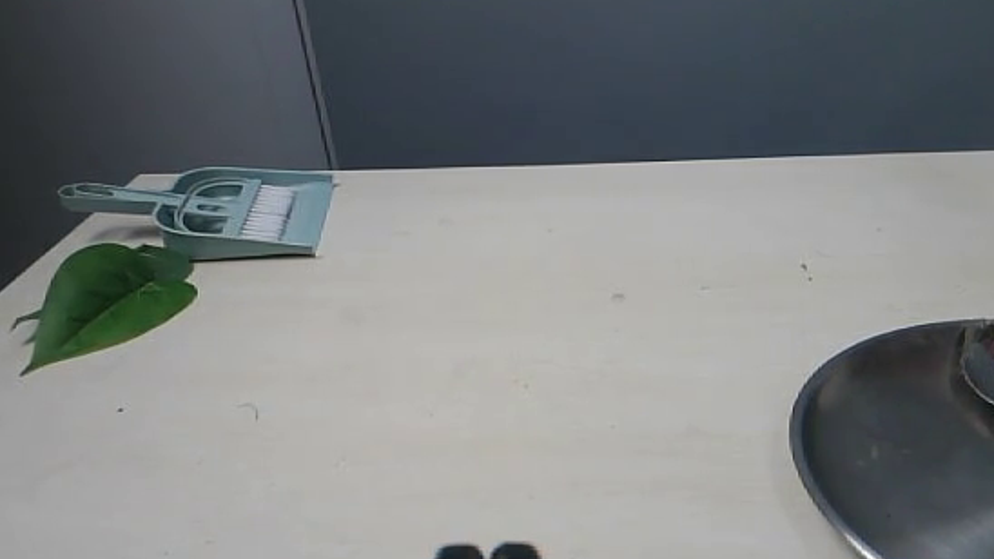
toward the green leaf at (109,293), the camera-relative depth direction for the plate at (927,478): farther
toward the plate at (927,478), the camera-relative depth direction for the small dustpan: closer
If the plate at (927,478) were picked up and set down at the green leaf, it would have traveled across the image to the left.
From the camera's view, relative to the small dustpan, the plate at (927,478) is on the right.
